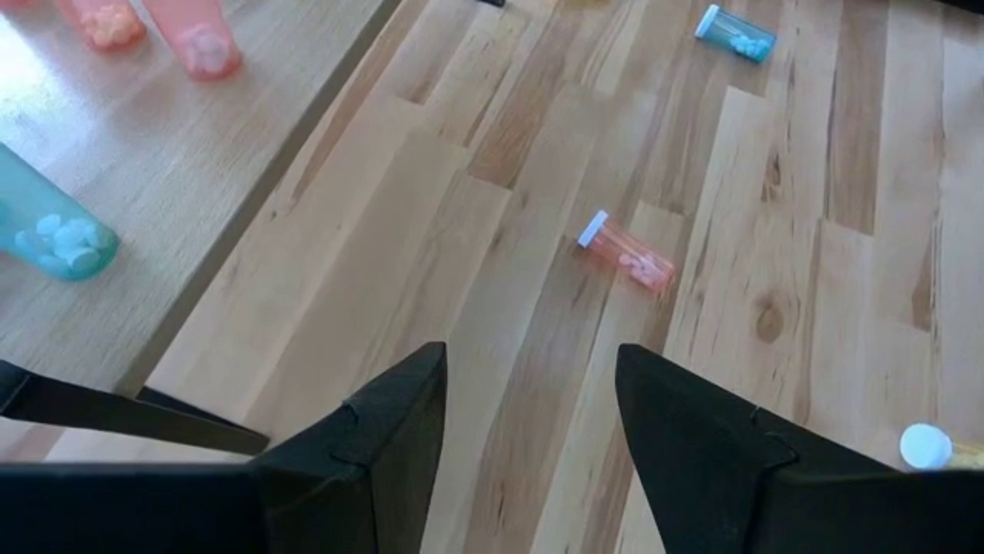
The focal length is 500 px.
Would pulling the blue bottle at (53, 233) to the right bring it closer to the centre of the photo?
yes
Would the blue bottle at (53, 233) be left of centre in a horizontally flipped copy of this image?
no
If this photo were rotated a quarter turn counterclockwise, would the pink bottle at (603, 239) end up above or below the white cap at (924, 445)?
below
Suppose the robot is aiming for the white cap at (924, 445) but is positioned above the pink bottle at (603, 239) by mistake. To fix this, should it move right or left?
right
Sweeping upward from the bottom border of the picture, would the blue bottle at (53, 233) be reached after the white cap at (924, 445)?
yes
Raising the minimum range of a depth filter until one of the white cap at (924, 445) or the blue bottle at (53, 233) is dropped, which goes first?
the blue bottle
